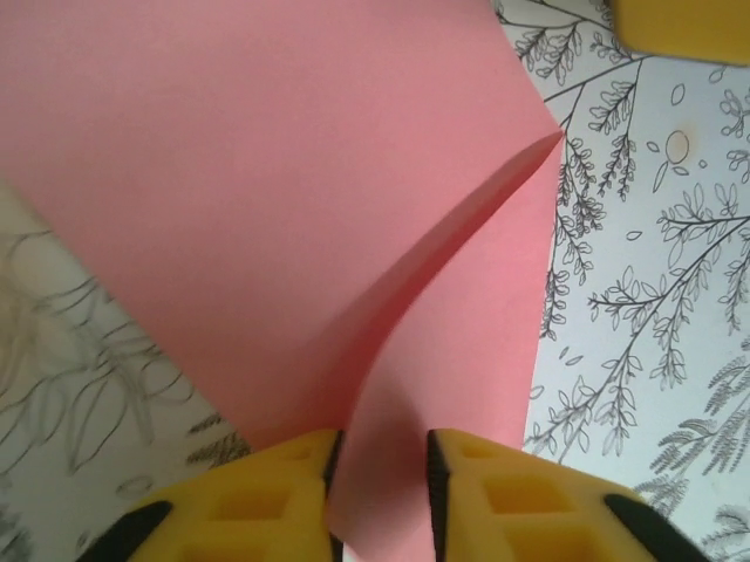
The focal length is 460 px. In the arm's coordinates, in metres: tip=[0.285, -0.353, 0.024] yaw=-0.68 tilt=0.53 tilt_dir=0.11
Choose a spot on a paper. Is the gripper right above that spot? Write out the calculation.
Paper: pixel (292, 234)
Spot straight below the gripper: (379, 439)
Gap right in the picture ≈ -0.017 m
Gap up in the picture ≈ 0.044 m
Picture right, in the arm's axes = (cos(yaw), sin(yaw)) = (cos(-0.68), sin(-0.68)) = (0.778, -0.629)
Picture up, in the arm's axes = (-sin(yaw), cos(yaw)) = (0.629, 0.778)
Move = gap right × picture right + gap up × picture up = -0.017 × (0.778, -0.629) + 0.044 × (0.629, 0.778) = (0.014, 0.045) m
Goal = tip + move = (0.285, -0.353) + (0.014, 0.045) = (0.299, -0.308) m
Distance to move = √(0.014² + 0.045²) = 0.047 m
Lined up (within 0.02 m)? 0.047 ≥ 0.02, so no
